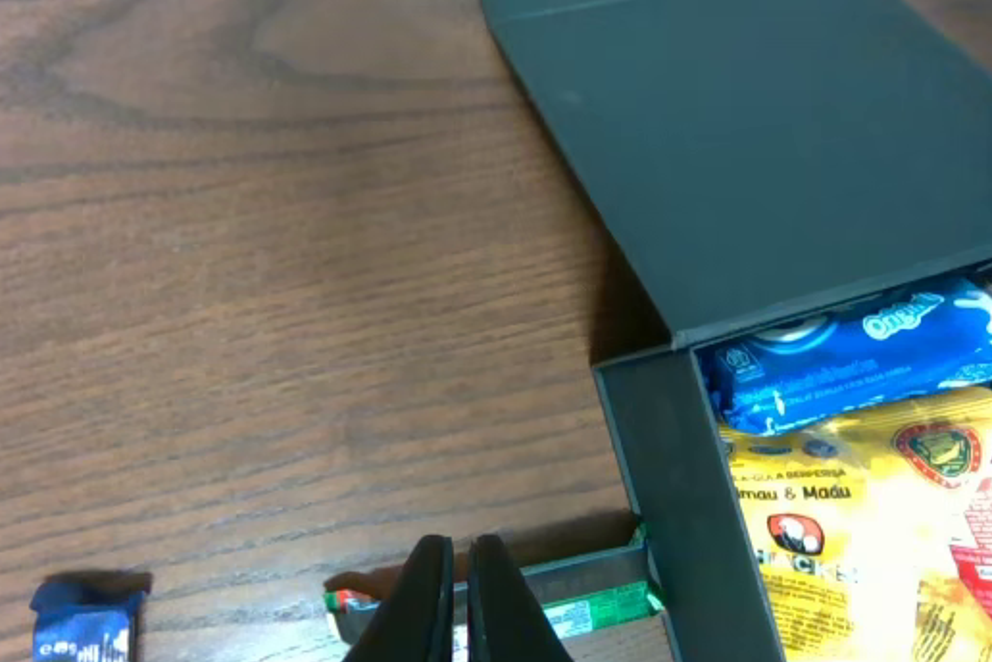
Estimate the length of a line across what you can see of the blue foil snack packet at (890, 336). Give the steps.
True span ≈ 3.6 cm
Edge pixels: (881, 298), (906, 396)
Apparent span = √((906 − 881)² + (396 − 298)²) = 101 px
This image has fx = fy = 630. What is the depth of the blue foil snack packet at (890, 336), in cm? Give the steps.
Distance = focal length × true span / apparent span = 630 × 3.6 / 101 = 22.5 cm
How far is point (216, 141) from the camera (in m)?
0.268
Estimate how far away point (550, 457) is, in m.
0.274
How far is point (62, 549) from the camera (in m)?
0.243
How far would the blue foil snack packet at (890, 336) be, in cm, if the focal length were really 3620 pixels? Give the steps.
Distance = focal length × true span / apparent span = 3620 × 3.6 / 101 = 129.0 cm
